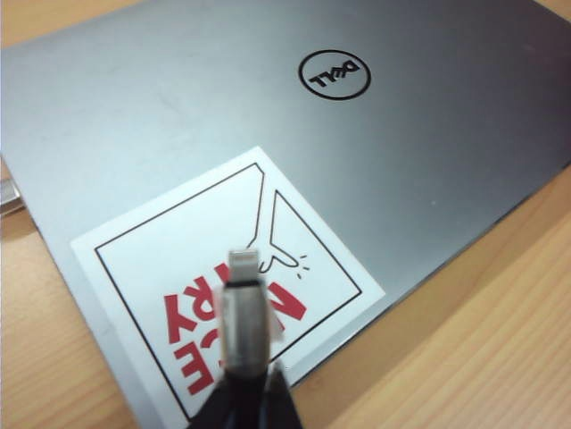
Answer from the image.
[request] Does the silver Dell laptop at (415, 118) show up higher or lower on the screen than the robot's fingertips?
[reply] Higher
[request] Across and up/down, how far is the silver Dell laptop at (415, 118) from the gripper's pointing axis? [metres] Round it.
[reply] Right 0.07 metres / up 0.02 metres
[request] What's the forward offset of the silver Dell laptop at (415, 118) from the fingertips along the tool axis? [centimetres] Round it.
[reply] Roughly 14 centimetres
